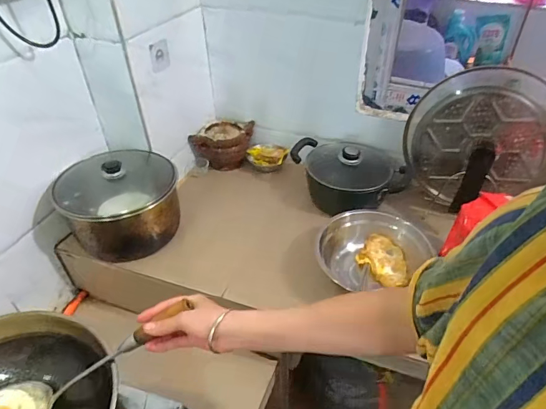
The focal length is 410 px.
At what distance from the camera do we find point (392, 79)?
93.9 centimetres

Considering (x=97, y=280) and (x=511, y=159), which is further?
(x=97, y=280)

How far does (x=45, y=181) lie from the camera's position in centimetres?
84.9

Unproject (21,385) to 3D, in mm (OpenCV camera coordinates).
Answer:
(-384, 279, 655)

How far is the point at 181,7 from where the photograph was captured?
1.18 metres

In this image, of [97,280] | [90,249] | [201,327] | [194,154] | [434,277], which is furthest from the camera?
[194,154]

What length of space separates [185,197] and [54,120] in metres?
0.35

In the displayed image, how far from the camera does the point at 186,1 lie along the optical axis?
1146 mm

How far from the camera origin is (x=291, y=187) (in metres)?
1.04

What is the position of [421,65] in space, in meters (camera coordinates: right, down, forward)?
(0.475, -0.446, 1.270)

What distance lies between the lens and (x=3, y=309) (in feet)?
2.78

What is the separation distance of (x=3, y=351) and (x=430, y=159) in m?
0.88

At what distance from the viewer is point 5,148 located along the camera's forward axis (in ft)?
2.50

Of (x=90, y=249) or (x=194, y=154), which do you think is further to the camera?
(x=194, y=154)

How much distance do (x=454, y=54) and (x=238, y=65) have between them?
3.507 ft

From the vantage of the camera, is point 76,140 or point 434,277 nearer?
point 434,277

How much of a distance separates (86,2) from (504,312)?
814 millimetres

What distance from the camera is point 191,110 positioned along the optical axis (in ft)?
3.53

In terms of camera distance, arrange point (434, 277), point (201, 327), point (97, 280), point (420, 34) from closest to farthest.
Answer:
point (434, 277) < point (201, 327) < point (97, 280) < point (420, 34)

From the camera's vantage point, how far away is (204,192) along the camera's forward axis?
42.55 inches

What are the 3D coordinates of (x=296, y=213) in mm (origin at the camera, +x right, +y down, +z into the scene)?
(60, 22, 1006)

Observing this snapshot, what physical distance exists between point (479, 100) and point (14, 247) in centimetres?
96.1

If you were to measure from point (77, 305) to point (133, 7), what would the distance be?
0.81 metres
